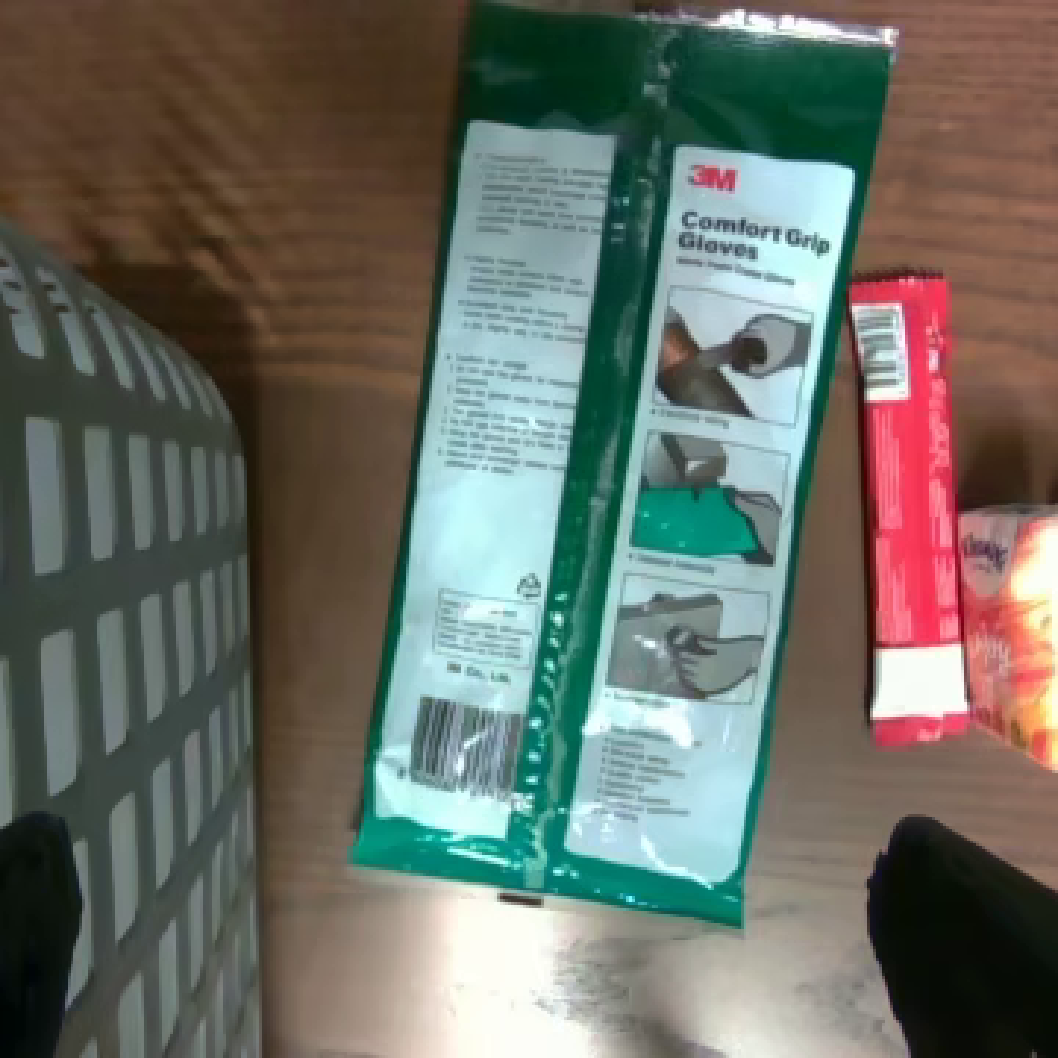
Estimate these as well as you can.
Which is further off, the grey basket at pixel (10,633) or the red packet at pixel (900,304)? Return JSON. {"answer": "red packet"}
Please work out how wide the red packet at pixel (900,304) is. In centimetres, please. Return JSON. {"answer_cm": 2.8}
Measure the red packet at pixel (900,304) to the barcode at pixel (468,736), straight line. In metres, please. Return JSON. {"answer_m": 0.204}
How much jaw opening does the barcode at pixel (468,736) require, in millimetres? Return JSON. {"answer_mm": 34}
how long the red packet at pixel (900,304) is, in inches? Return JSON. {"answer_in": 6.1}
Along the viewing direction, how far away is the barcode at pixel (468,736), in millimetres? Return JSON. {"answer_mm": 327}
